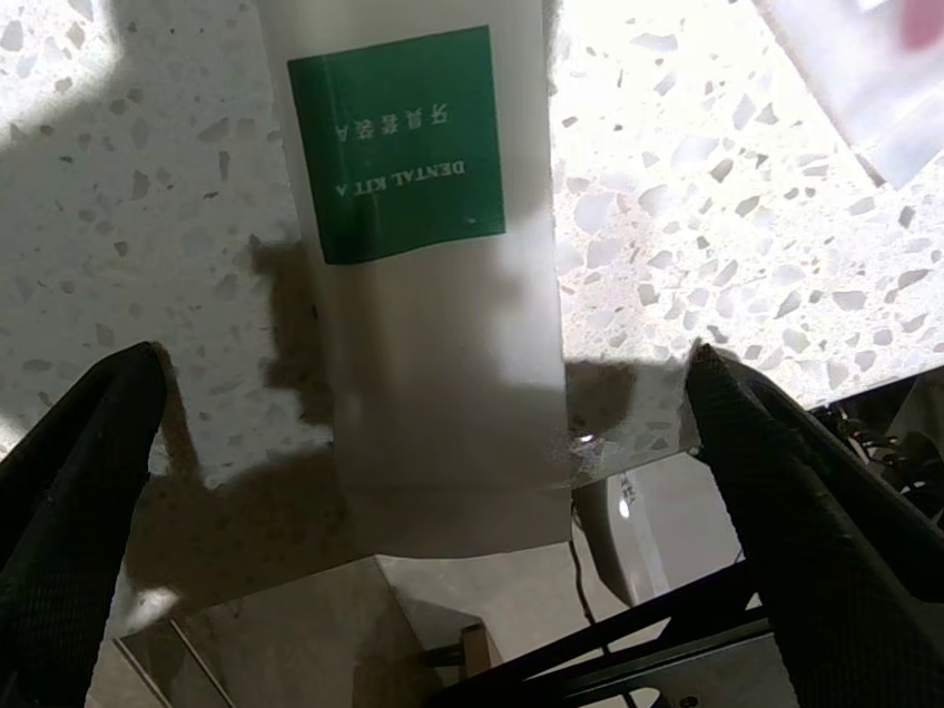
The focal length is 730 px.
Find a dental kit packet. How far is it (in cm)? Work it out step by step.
Location: (425, 277)
Endpoints: (315, 281), (555, 267)
Apparent span = sqrt((555 - 315)**2 + (281 - 267)**2) = 240 px
Real span ~ 3.8 cm
Depth = focal length * real span / apparent span = 730 * 3.8 / 240 = 11.6 cm
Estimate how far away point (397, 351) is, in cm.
11.7
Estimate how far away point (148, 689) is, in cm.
53.6
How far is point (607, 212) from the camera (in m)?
0.114
